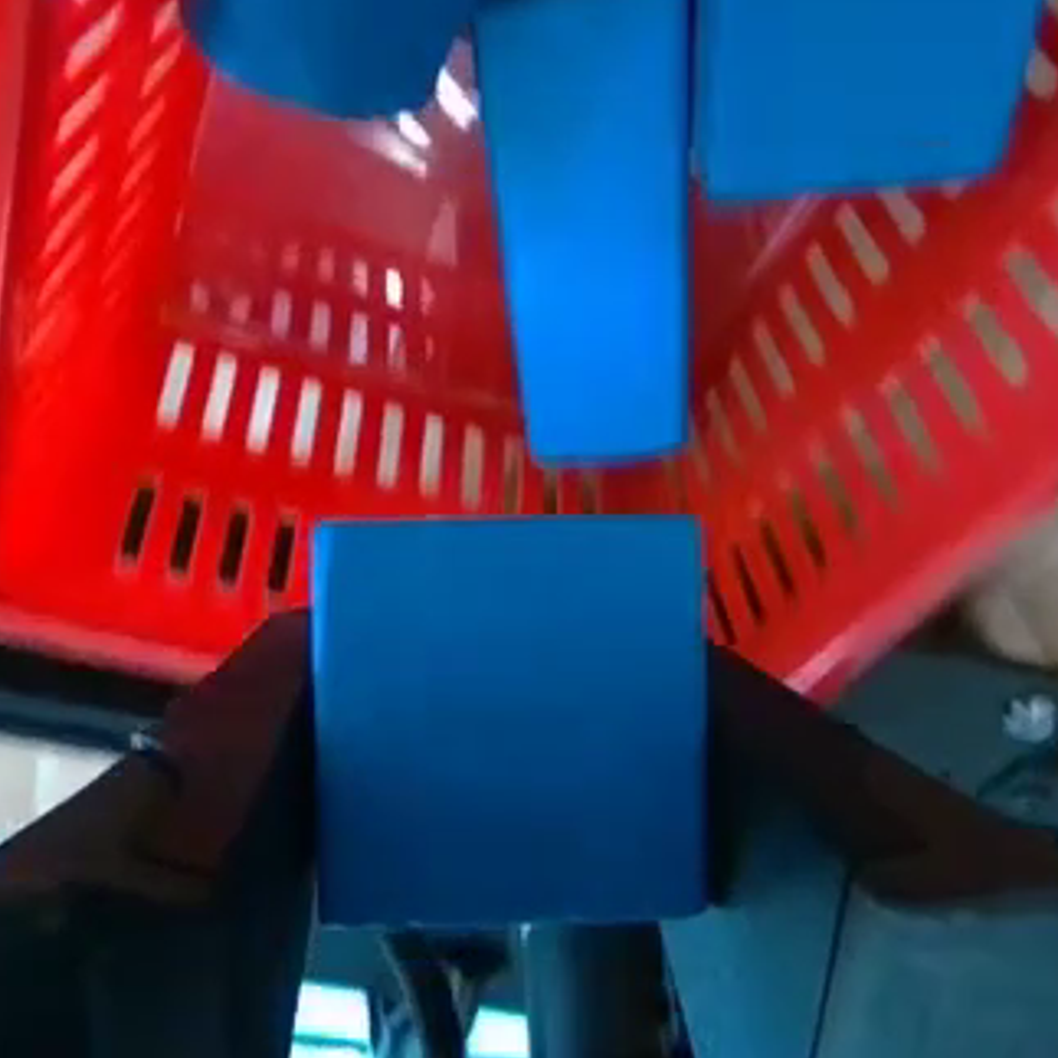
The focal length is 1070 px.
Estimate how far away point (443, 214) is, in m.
0.162
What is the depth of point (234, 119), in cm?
15.2
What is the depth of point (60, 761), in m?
0.285
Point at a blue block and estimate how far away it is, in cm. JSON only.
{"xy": [509, 718], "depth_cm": 8.0}
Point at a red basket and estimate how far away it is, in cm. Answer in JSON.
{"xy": [113, 447], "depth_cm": 16.3}
